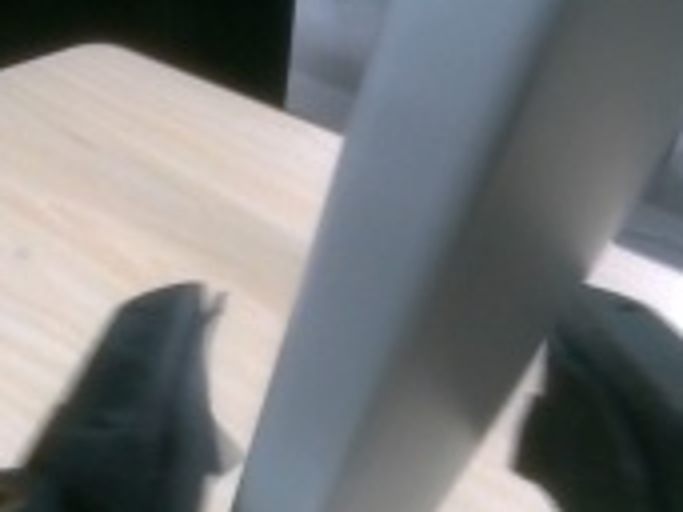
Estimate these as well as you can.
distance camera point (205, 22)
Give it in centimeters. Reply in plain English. It's 127.1 cm away.
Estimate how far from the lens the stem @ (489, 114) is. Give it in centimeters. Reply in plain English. That's 5.0 cm.
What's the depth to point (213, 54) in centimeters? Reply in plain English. Approximately 131.8 cm.
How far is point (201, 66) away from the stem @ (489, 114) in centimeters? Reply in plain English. About 130.8 cm apart.
